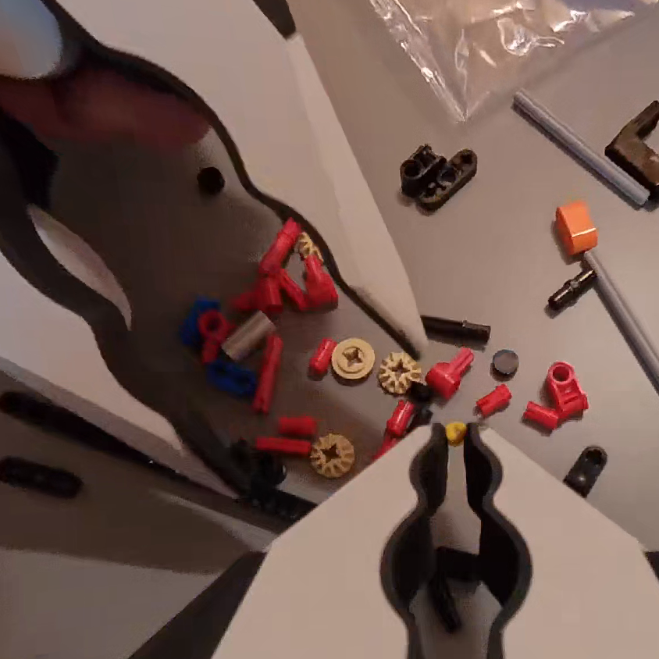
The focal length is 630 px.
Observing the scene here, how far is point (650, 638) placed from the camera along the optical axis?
6.6 cm

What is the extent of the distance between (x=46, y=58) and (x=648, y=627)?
15.7cm

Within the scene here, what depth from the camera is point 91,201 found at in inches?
9.42

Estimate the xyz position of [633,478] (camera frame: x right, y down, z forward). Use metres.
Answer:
(0.087, 0.042, 0.162)

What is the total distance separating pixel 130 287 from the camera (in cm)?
22.2

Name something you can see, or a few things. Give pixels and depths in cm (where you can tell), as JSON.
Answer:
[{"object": "yellow pin", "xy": [454, 432]}, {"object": "red pins", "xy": [269, 362], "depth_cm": 19.6}]

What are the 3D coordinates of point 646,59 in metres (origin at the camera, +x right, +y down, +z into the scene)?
(0.108, -0.087, 0.222)

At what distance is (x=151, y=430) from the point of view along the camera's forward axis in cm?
14.4

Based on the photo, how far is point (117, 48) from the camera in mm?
133

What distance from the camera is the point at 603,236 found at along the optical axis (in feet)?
0.647

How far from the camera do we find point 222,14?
132mm

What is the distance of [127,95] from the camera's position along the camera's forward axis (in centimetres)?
17.3
